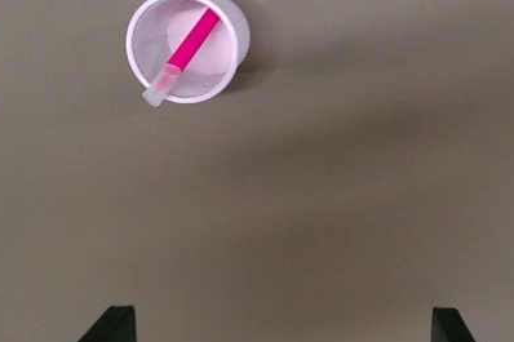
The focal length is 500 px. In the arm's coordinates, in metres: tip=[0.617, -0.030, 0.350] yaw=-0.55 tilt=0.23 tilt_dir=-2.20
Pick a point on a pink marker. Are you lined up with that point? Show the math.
Pink marker: pixel (154, 94)
Spot straight below the gripper: (313, 79)
Gap right in the image: about -0.122 m
Gap up in the image: about 0.015 m (measured parallel to the ground, though from here the point appears below the landing spot)
Image right, in the arm's axes = (cos(yaw), sin(yaw)) = (cos(-0.55), sin(-0.55)) = (0.853, -0.523)
Image up, in the arm's axes = (-sin(yaw), cos(yaw)) = (0.523, 0.853)
Move = gap right * image right + gap up * image up = -0.122 * (0.853, -0.523) + 0.015 * (0.523, 0.853) = (-0.096, 0.077) m
Target = tip + move = (0.617, -0.030) + (-0.096, 0.077) = (0.521, 0.047) m
Length of the move = sqrt((-0.096)^2 + 0.077^2) = 0.123 m
Lined up (within 0.02 m)? 0.123 >= 0.02, so no
